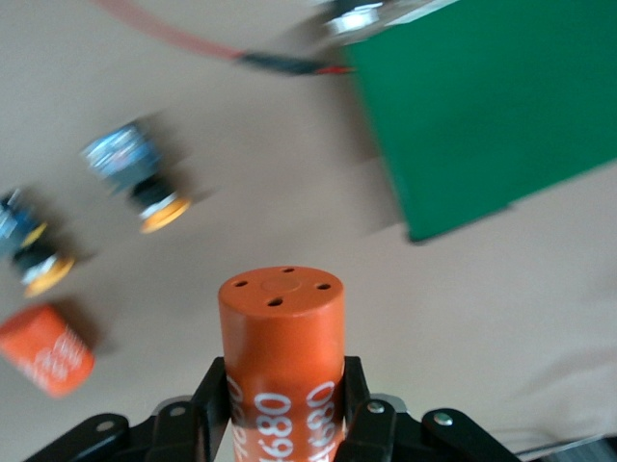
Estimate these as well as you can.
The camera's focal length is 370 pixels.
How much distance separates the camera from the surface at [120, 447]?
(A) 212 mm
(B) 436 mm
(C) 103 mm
C
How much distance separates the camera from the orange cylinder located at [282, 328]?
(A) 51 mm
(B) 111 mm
B
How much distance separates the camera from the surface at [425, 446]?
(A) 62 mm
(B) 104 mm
B
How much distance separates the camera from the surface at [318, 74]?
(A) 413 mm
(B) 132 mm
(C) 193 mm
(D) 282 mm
D
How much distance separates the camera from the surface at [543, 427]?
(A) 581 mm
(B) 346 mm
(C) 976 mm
A
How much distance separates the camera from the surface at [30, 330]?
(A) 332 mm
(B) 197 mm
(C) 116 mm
A
